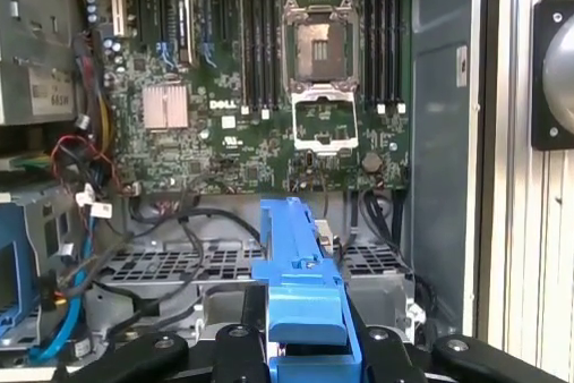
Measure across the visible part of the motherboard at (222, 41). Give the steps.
Real span ≈ 31.5 cm
Opposite edges: (96, 44), (408, 39)
Span in pixels = √((408 − 96)² + (44 − 39)²) = 312 px
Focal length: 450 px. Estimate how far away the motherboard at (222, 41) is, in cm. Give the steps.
Depth = focal length × real span / span in pixels = 450 × 31.5 / 312 = 45.4 cm
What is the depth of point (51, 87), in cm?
38.5
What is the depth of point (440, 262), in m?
0.395
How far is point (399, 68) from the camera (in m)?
0.456
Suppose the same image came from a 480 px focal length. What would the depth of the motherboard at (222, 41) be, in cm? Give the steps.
Depth = focal length × real span / span in pixels = 480 × 31.5 / 312 = 48.5 cm
